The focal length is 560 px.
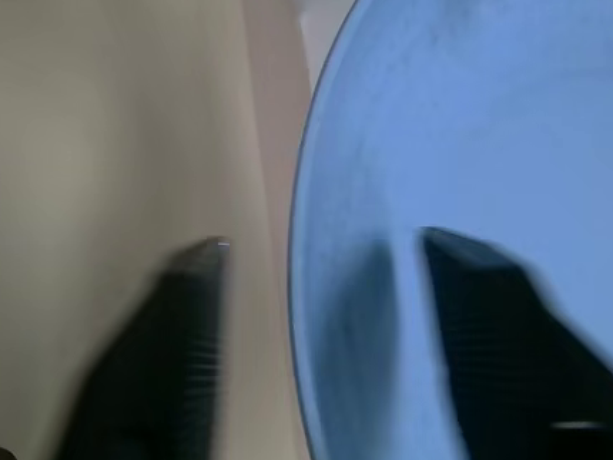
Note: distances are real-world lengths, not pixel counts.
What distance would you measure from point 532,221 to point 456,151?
2.5cm

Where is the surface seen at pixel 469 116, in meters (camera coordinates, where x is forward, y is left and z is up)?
(0.133, -0.038, 0.027)

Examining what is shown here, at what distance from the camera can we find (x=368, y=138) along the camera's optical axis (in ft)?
0.372

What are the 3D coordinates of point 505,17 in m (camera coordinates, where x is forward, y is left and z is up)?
(0.136, -0.047, 0.051)

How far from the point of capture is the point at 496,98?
137 millimetres

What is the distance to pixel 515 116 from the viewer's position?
0.139m

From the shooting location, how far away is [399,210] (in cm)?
11.7

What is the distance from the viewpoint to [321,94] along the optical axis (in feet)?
0.334

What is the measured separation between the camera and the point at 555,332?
7.3 cm

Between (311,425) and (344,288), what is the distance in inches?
1.00

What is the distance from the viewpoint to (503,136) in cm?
13.7

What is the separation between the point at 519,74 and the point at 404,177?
4.6 centimetres

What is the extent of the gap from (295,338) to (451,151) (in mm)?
64

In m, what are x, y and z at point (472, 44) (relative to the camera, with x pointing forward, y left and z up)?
(0.132, -0.039, 0.043)

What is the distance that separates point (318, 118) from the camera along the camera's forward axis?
10.2cm

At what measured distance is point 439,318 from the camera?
0.089 meters
